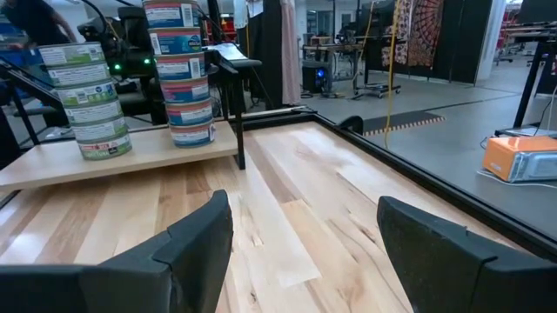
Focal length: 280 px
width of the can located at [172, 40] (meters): 0.04
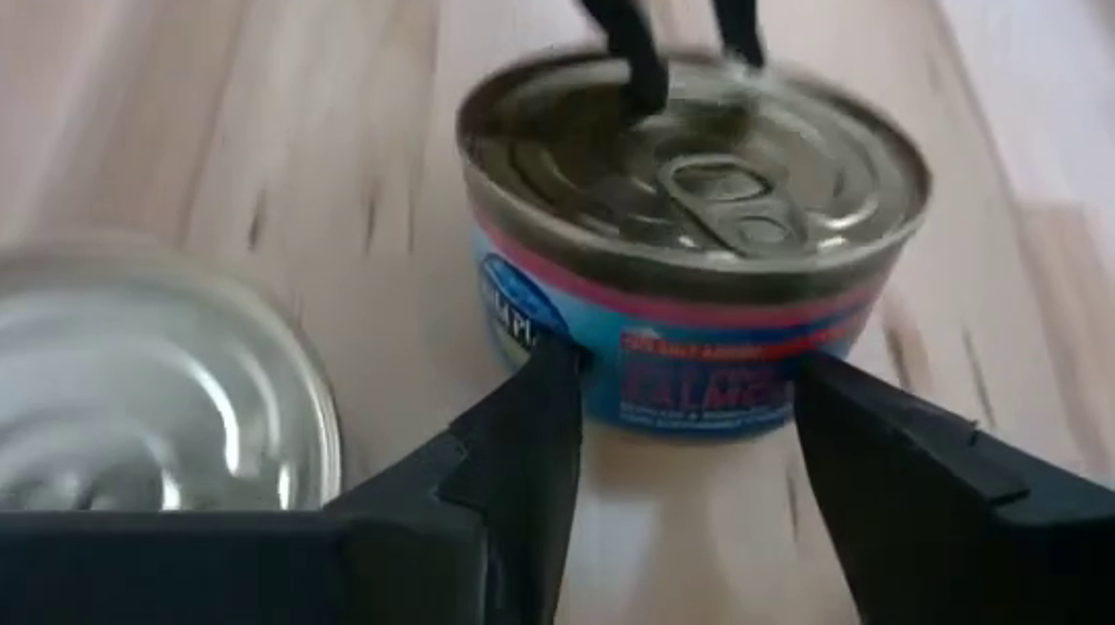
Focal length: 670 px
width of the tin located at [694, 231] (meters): 0.07
